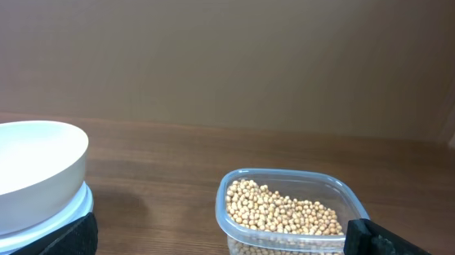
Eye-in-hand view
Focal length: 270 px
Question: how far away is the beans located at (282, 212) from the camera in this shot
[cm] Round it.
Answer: 31

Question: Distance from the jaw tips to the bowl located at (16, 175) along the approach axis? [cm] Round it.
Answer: 22

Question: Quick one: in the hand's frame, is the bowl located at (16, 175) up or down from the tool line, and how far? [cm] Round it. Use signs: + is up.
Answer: -12

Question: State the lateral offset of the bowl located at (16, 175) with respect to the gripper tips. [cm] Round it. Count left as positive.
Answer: 28

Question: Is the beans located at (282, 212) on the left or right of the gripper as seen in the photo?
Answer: right

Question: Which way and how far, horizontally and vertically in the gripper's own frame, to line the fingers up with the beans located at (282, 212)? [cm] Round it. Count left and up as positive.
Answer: (-7, -14)

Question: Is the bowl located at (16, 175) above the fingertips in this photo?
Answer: yes

